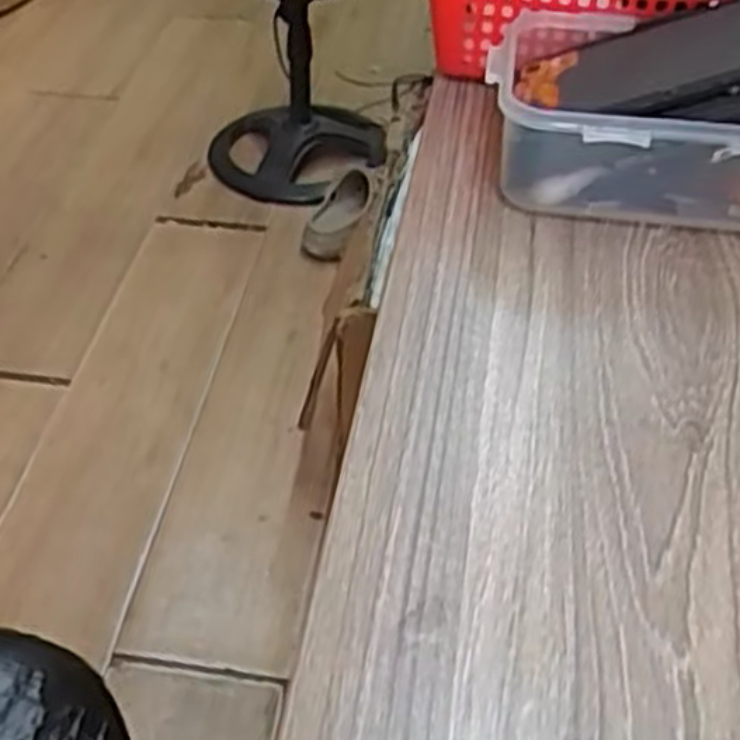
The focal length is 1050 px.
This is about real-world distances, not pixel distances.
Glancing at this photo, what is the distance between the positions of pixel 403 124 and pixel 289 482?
0.472 metres

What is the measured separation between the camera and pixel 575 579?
0.295 meters

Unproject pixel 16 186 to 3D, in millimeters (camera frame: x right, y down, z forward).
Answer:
(-627, -325, 1808)

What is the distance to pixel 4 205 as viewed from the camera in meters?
1.779

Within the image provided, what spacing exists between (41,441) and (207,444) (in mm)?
210

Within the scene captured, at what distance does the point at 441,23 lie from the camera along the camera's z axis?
481 mm

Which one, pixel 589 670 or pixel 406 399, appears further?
pixel 406 399

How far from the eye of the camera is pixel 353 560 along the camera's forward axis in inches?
11.72

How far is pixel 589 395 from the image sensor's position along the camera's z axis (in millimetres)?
346

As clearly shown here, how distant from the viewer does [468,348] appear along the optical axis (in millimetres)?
360

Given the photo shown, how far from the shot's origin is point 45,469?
1.286 m

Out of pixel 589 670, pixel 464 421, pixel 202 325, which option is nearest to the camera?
pixel 589 670

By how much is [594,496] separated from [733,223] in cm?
15.1

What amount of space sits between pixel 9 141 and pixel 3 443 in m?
0.825

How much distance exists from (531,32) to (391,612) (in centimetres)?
28.0

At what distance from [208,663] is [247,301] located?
21.98 inches

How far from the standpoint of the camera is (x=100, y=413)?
1350mm

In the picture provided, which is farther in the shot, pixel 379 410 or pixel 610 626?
pixel 379 410

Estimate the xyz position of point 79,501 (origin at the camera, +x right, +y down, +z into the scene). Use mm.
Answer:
(-349, 158, 1256)

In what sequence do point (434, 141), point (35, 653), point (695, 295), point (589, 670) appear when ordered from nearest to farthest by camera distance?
point (589, 670) < point (695, 295) < point (434, 141) < point (35, 653)

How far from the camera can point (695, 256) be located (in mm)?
403

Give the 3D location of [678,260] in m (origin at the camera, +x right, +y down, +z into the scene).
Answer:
(0.117, -0.042, 0.401)

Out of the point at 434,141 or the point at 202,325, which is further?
the point at 202,325
